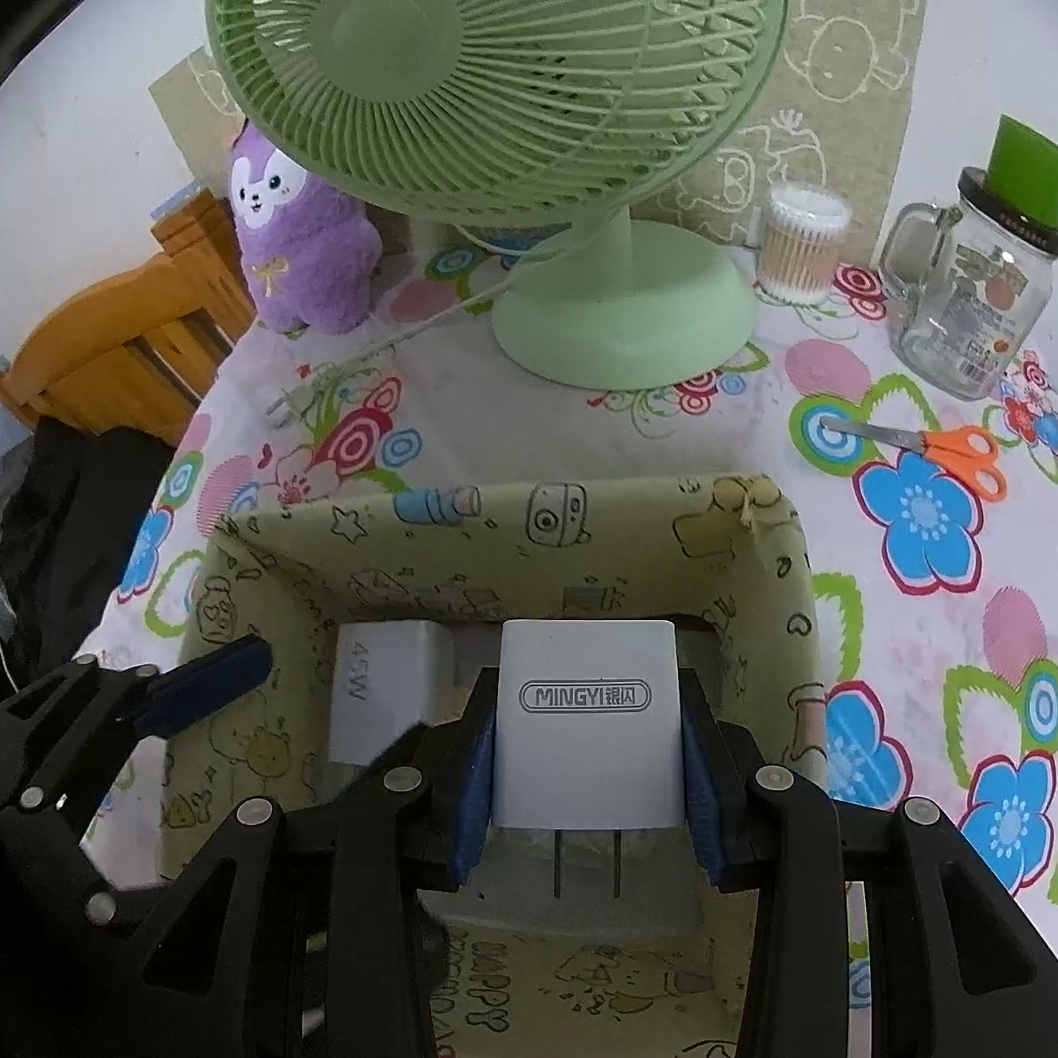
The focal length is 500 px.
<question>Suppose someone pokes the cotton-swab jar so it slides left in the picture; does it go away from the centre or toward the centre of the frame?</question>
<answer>toward the centre</answer>
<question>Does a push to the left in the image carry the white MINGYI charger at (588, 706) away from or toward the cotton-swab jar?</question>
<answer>away from</answer>
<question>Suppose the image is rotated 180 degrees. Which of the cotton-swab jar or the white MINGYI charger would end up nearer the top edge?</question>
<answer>the white MINGYI charger</answer>
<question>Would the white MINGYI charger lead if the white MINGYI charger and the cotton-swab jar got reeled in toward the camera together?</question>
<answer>yes</answer>
